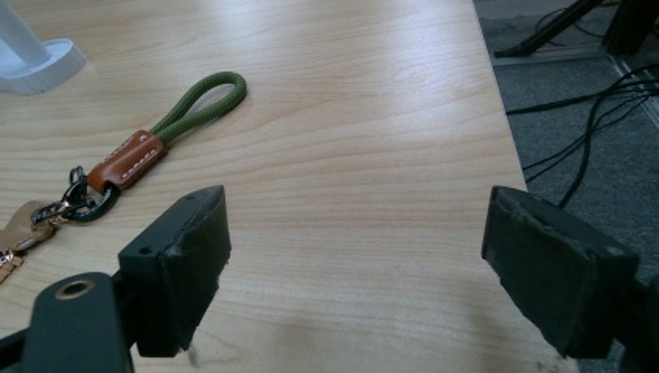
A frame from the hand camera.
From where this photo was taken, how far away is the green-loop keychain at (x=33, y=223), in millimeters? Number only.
162
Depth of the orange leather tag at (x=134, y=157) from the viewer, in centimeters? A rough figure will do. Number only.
17
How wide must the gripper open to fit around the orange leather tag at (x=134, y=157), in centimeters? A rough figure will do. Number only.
2
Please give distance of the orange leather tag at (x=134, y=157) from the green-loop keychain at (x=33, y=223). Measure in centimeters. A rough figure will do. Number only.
5
